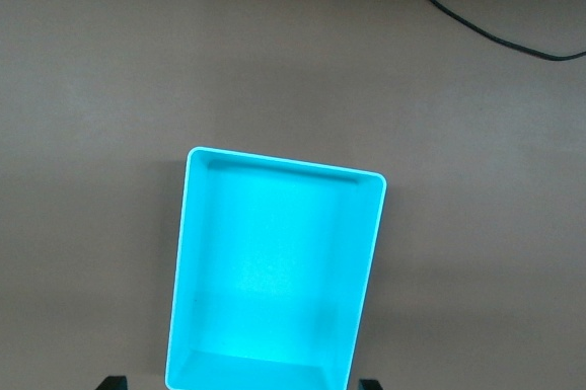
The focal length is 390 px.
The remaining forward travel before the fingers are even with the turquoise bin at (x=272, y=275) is 41.8 cm.
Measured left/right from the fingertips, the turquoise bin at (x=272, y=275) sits 1.5 cm to the right.
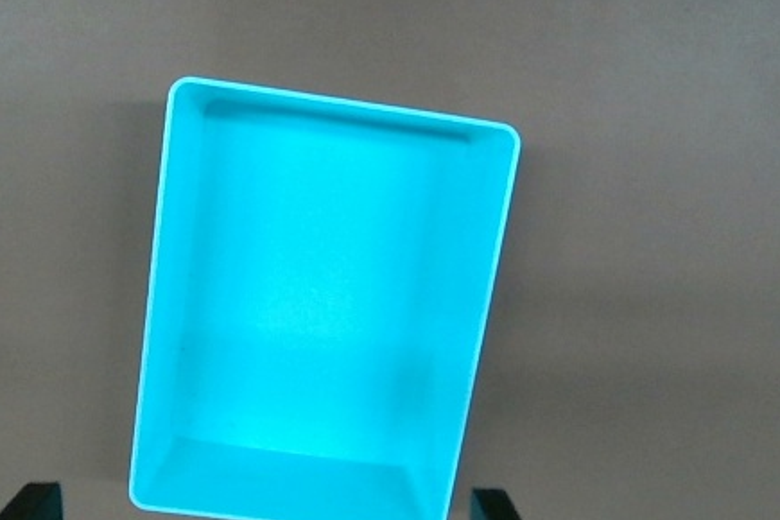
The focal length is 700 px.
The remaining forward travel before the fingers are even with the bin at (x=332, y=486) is 38.2 cm.
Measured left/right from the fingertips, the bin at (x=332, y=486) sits 2.6 cm to the right.
